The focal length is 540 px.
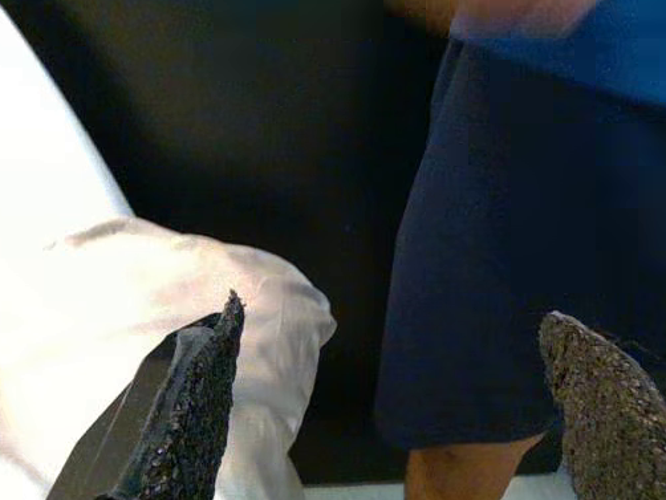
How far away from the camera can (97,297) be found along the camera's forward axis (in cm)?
36.2

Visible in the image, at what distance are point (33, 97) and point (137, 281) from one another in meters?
0.207

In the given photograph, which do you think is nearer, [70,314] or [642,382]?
[642,382]

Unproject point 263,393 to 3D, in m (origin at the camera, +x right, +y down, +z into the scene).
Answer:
(-0.042, 0.087, 0.323)

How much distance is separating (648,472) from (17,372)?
305mm

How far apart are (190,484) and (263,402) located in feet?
0.809

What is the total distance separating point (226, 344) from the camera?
10.0 cm

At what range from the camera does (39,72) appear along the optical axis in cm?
46.4

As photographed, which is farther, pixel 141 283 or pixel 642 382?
pixel 141 283

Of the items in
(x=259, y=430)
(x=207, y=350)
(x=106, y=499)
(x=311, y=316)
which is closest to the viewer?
(x=106, y=499)

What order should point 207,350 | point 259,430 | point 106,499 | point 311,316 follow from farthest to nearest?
point 311,316, point 259,430, point 207,350, point 106,499

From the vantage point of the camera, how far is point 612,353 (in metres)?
0.087

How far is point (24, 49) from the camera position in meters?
0.459

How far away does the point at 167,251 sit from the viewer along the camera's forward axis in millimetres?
439

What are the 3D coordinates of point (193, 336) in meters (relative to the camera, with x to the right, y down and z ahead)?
(-0.025, 0.015, 0.094)

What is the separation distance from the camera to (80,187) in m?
0.492

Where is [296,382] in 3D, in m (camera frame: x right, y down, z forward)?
(-0.024, 0.089, 0.356)

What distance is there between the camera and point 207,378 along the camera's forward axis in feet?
0.293

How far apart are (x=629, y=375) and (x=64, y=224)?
50.9 centimetres

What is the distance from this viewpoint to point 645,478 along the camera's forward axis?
7.4cm

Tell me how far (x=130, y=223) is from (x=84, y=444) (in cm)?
40.4

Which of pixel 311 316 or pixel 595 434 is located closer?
pixel 595 434

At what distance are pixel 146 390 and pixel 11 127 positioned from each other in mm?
475
